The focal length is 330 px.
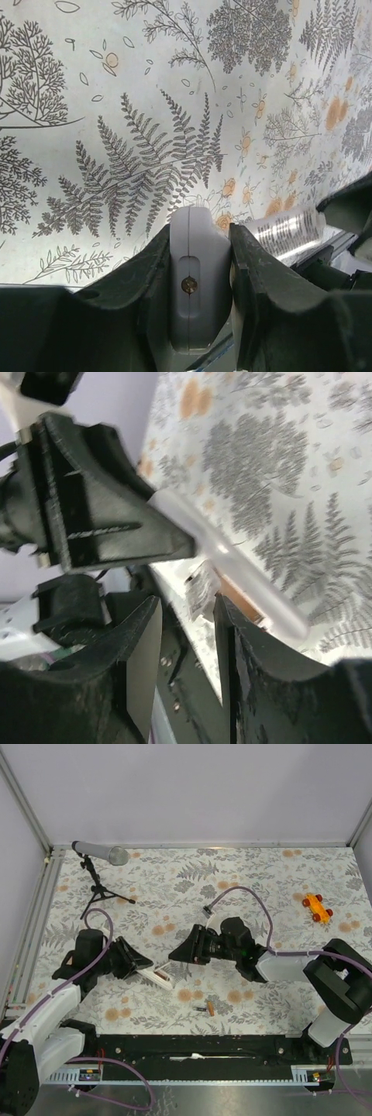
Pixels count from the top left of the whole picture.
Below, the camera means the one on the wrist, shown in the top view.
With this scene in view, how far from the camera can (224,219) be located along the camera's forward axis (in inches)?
12.34

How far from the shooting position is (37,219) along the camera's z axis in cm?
17.6

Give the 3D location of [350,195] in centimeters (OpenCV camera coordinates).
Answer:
(9.3, 0.6, 18.1)

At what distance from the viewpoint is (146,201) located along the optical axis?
0.230 meters

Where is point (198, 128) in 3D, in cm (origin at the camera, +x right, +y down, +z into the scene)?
(1.0, -4.2, 24.6)

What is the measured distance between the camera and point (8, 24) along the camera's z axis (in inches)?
5.55

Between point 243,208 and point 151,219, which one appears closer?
point 151,219

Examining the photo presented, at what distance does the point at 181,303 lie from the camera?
10.3 centimetres

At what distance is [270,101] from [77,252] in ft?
0.705

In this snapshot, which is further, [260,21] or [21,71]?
[260,21]

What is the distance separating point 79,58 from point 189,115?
3.51 inches

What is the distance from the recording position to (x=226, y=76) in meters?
0.252

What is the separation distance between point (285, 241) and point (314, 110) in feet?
0.867

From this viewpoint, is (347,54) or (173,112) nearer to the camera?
(173,112)

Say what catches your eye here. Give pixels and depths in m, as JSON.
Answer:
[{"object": "silvery battery", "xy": [286, 233], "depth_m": 0.181}]

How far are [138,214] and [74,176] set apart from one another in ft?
0.190

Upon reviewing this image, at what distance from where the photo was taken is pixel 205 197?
11.00 inches

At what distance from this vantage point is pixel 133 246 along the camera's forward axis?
0.768 feet
